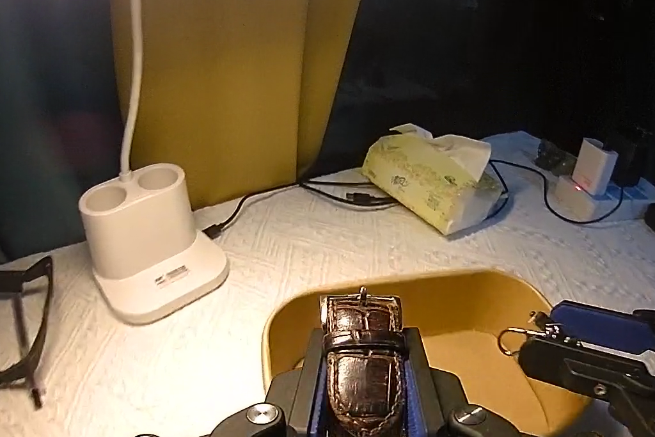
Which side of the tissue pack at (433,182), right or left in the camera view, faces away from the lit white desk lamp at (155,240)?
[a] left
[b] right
b
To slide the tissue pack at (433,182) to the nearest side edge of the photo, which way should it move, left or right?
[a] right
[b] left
a
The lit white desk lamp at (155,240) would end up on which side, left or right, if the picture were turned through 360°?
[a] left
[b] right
a
